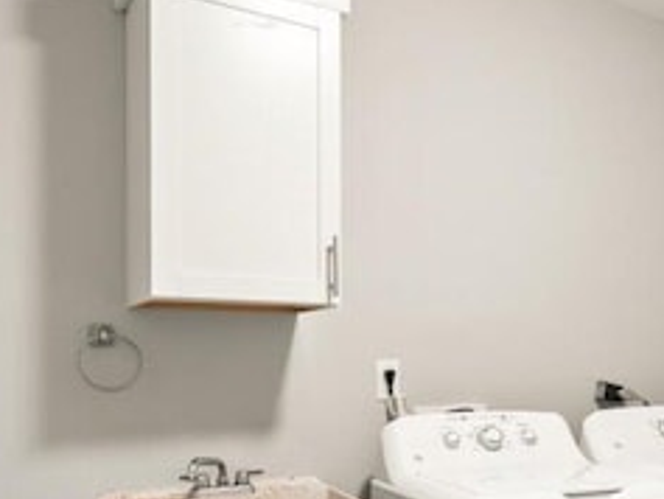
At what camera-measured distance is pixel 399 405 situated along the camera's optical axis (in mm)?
2450

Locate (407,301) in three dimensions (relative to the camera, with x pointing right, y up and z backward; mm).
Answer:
(242, -162, -2535)

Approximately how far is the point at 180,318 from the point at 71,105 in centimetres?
57

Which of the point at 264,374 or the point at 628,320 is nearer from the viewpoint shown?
the point at 264,374

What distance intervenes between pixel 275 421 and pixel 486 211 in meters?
0.96

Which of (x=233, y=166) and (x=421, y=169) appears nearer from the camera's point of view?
(x=233, y=166)

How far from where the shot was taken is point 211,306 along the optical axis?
2244 mm

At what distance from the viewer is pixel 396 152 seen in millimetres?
2591

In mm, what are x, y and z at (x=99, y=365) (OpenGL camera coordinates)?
(-550, -302, -2208)

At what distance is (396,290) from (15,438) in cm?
106

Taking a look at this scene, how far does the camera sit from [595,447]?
93.2 inches

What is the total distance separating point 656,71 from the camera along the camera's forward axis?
3063mm

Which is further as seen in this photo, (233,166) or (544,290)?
(544,290)

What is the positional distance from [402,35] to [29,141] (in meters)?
1.10

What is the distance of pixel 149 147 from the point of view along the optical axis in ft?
6.65

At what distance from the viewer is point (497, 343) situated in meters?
2.63

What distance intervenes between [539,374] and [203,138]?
1338mm

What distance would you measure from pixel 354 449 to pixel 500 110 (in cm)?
122

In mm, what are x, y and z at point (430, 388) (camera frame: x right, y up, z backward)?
(309, -434, -2518)

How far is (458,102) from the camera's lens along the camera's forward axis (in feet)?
8.85

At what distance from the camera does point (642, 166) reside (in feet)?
9.78
